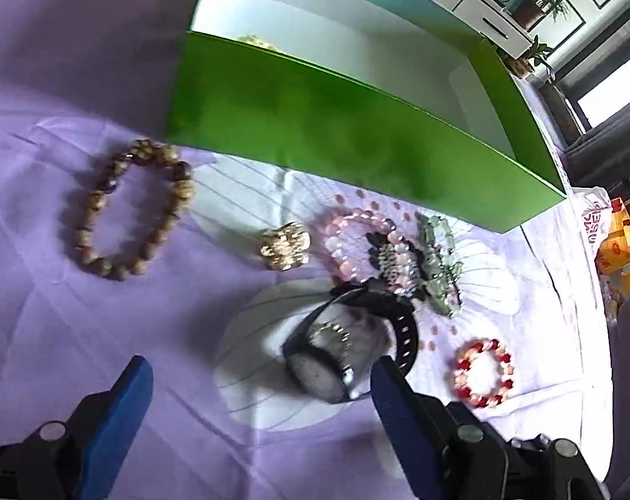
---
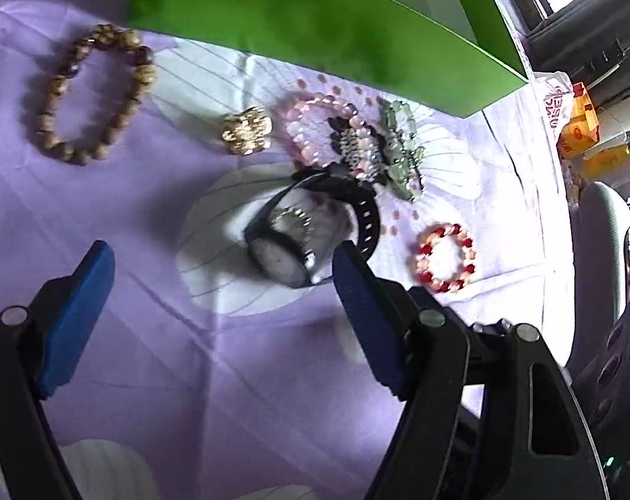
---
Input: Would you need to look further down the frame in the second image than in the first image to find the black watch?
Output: no
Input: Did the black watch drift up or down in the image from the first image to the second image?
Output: up
